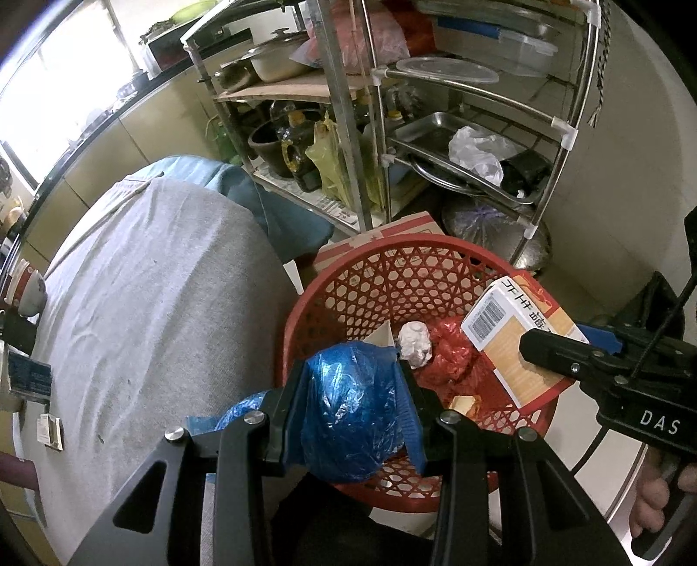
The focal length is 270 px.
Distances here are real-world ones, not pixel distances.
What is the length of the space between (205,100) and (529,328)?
1.679 metres

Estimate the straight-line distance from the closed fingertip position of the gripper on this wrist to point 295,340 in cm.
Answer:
10.0

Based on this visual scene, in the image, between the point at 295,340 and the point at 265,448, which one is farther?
the point at 295,340

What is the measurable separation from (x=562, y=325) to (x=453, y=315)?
0.565 ft

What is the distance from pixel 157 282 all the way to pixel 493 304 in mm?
281

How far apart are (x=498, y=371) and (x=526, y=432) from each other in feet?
0.326

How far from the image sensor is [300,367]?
111mm

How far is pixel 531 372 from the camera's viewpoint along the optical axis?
129mm

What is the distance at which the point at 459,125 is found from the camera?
1.520 feet

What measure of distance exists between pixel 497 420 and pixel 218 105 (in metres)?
1.129

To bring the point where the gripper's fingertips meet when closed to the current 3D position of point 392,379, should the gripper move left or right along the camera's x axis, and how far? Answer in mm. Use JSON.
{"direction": "right", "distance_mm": 21}

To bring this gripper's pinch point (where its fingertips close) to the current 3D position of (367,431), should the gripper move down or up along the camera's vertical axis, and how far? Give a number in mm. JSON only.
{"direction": "down", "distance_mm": 20}

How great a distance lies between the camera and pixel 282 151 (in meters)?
0.749

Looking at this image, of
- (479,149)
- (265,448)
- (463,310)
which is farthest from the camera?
(479,149)

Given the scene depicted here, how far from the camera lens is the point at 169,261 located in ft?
0.721

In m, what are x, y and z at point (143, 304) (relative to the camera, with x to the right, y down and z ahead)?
(-0.199, 0.005, 0.205)

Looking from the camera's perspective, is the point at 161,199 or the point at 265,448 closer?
the point at 265,448

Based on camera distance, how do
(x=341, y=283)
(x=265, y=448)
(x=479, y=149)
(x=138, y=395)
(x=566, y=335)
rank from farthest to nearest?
(x=479, y=149) > (x=341, y=283) > (x=138, y=395) > (x=566, y=335) > (x=265, y=448)

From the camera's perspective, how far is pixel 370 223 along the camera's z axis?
66.6 centimetres

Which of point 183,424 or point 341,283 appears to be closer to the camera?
point 183,424

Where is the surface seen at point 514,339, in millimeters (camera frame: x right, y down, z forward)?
(100, 25, 138)

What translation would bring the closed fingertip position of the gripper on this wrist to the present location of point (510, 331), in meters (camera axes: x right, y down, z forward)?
(0.098, -0.015, 0.008)

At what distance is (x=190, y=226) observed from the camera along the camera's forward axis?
226 mm

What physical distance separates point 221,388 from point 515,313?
7.39 inches

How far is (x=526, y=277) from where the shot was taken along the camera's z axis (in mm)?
153

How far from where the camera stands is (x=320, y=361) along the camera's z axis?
121mm

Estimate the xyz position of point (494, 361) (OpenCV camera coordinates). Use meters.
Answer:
(0.097, 0.041, 0.154)
